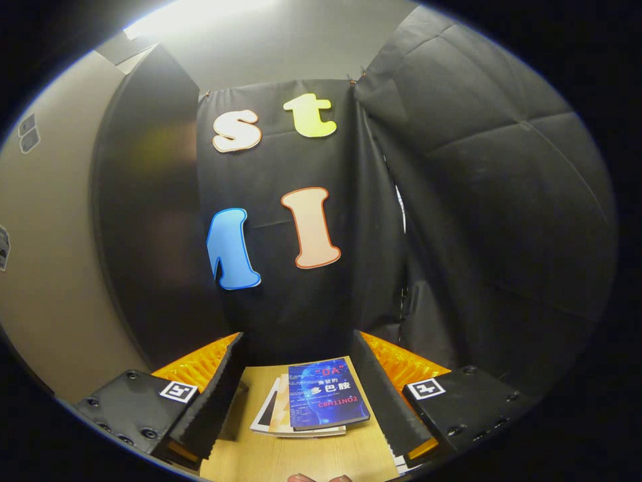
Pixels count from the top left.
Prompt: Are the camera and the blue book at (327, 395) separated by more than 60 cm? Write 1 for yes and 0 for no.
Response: 0

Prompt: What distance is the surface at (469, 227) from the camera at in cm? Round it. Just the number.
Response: 43

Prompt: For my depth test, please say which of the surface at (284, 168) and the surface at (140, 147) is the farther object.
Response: surface at (284, 168)

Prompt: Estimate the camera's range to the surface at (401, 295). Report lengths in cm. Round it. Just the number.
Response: 74

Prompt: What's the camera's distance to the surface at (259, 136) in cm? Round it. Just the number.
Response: 71

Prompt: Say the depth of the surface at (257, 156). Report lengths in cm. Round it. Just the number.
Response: 72

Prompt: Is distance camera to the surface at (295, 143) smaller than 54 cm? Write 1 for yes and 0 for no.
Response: 0

